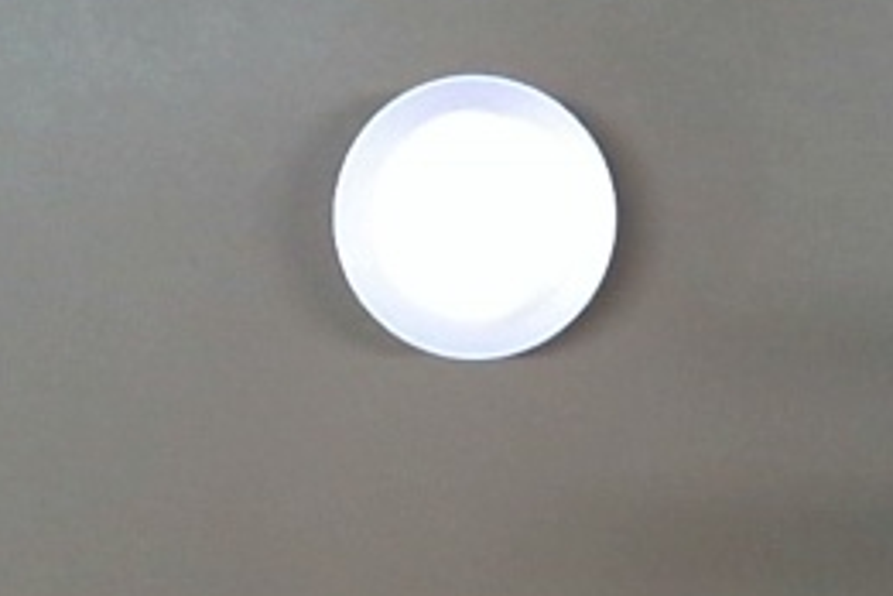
Query: Give a pixel on a white bowl, and its distance along the optical axis in inches.
Result: x=473, y=214, 23.5 inches
